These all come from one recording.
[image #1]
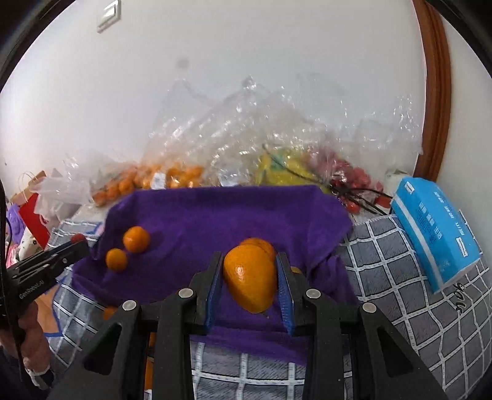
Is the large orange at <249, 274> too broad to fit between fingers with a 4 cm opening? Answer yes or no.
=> No
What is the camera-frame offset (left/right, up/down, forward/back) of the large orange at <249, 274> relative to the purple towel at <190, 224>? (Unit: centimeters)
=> Right 9.0 cm, down 1.2 cm, back 18.4 cm
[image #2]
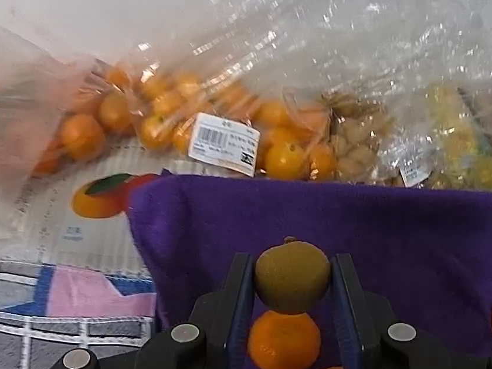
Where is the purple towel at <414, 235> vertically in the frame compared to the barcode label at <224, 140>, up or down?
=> Down
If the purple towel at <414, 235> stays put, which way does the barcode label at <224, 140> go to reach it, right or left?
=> Right
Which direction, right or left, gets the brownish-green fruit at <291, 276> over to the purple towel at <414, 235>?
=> Right
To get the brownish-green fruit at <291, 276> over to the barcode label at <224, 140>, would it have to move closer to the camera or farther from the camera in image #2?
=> Farther
